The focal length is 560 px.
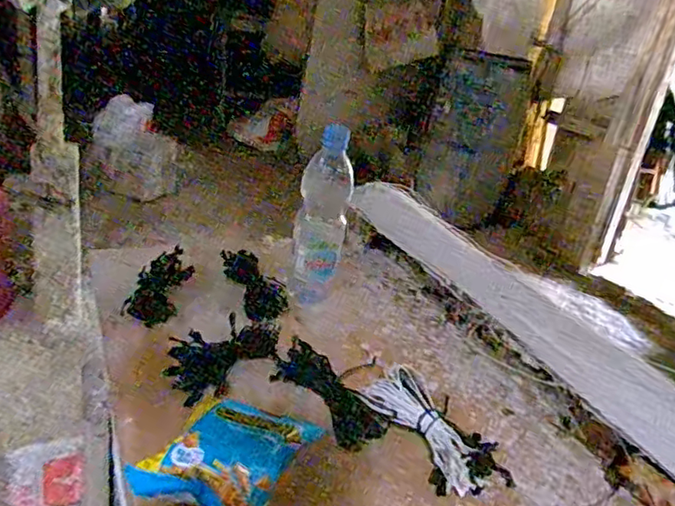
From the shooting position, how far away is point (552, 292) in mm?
2732

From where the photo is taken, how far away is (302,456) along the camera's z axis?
52.1cm

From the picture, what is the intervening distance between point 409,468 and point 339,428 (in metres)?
0.08

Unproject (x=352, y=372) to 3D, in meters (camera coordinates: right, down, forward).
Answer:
(0.019, 0.128, 0.629)

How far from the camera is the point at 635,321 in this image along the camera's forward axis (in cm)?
262.1

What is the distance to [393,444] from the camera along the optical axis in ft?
1.89

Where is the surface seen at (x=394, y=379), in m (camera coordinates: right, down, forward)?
(0.059, 0.126, 0.585)

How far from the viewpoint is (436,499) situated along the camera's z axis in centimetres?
52.8

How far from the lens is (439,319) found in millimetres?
797

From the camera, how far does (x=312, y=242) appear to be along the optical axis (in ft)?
2.44

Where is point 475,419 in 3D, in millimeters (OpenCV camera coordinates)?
(151, 176, 627)

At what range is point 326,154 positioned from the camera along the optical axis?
70.4 centimetres

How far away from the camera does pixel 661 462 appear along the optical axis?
537mm
